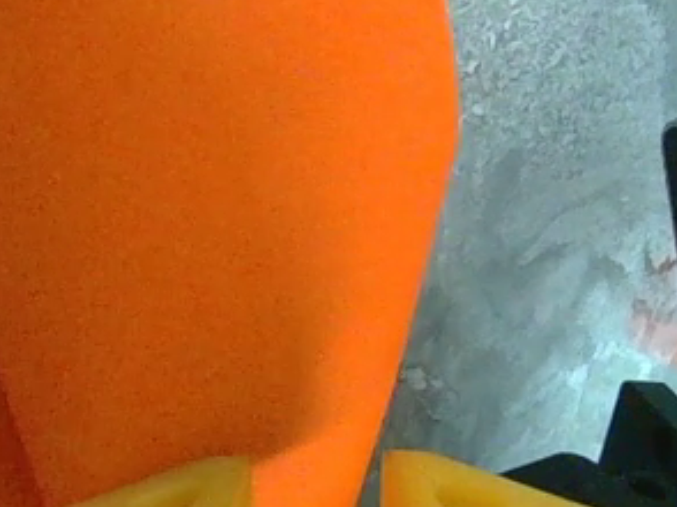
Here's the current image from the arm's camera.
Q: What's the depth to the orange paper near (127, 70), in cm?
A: I'd estimate 6.6cm.
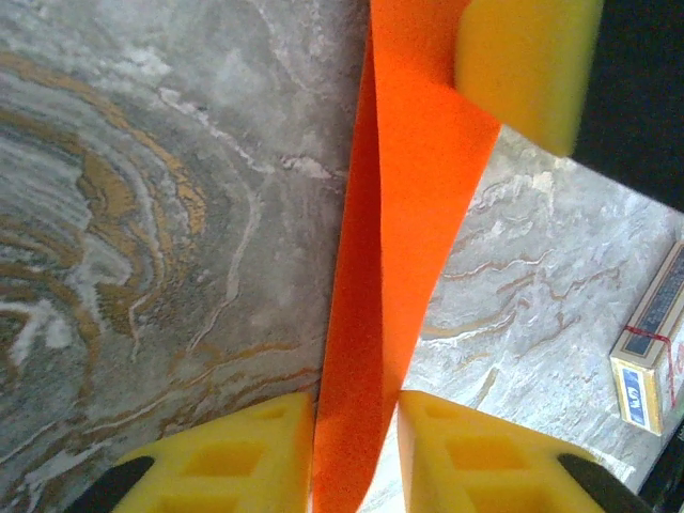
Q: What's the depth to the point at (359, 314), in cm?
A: I'd estimate 9.2cm.
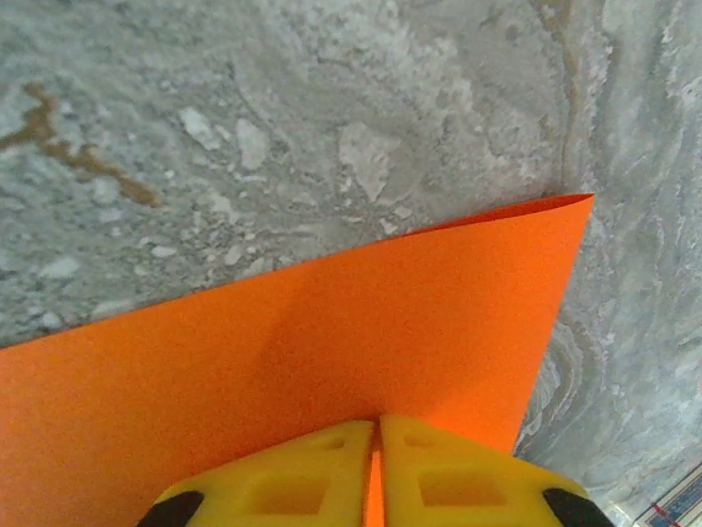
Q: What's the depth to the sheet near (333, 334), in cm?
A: I'd estimate 7.2cm.
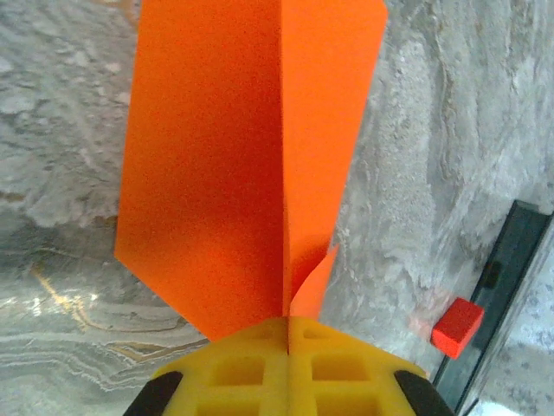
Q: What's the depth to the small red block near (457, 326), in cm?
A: I'd estimate 36.8cm.
